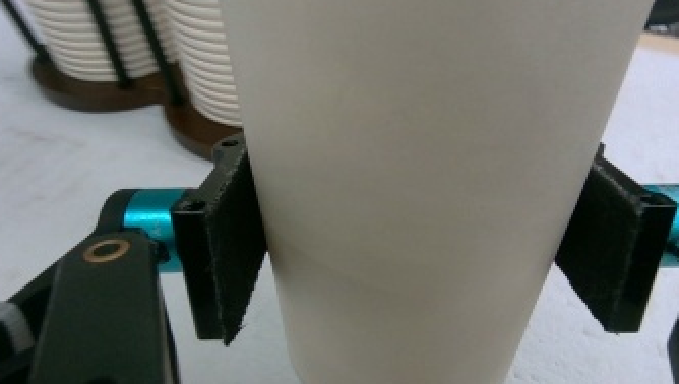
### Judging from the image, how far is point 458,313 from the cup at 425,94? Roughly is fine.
As the crow flies, point 458,313 to the cup at 425,94 is 4 centimetres.

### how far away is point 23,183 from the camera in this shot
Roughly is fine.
The range from the camera to point 23,183 is 21 centimetres.

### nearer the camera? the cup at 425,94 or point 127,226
The cup at 425,94 and point 127,226 differ in depth, and the closer of them is the cup at 425,94.

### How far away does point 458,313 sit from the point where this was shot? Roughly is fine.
The depth of point 458,313 is 8 centimetres.

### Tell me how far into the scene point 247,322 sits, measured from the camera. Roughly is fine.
From the viewpoint of this photo, point 247,322 is 16 centimetres away.

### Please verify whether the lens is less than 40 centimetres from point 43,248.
yes

